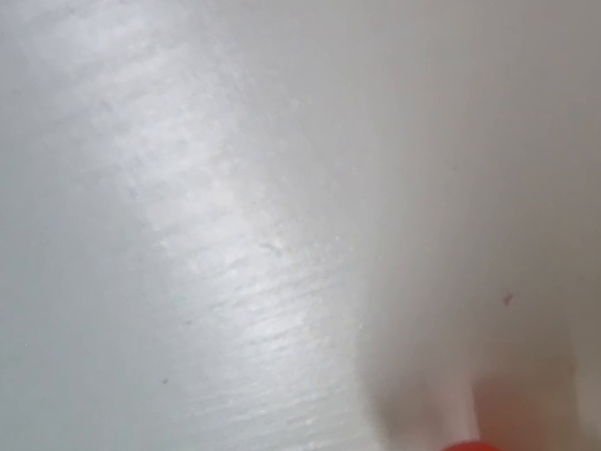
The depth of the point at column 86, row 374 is 4.7 in.
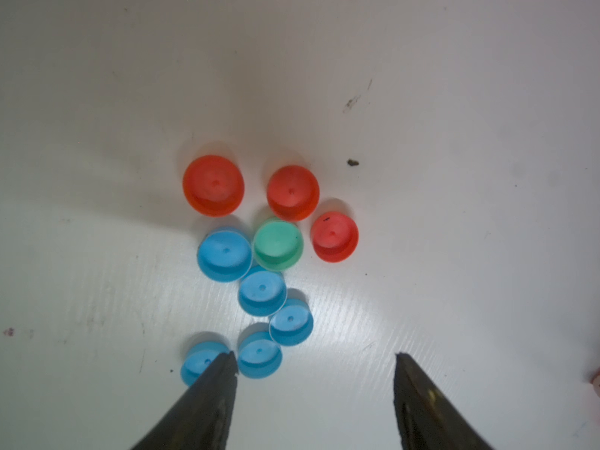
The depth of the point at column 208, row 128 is 4.5 in.
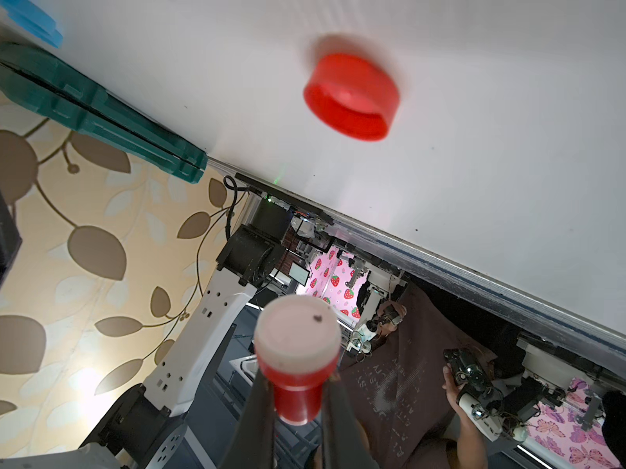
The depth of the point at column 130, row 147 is 14.1 in.
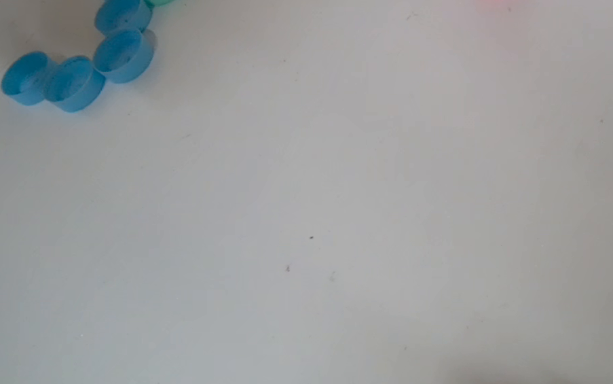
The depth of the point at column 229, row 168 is 8.0 in.
